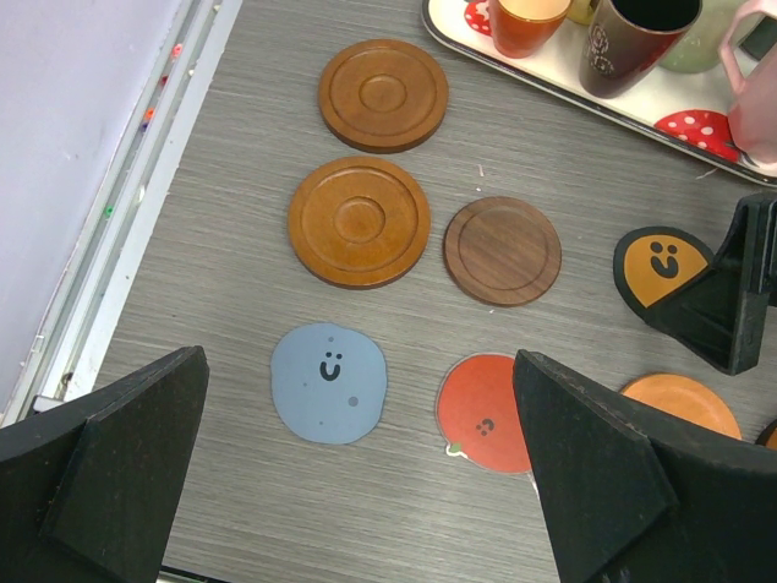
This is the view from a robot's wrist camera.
For the ringed brown coaster seen at <384, 80>, the width is 0.107 m.
Looking through the camera, the ringed brown coaster seen at <384, 80> is about 0.448 m away.
From the ringed brown coaster seen at <384, 80> to the black-and-orange coaster seen at <661, 256> it is 0.264 m.
The tray has a depth from the camera of 0.446 m.
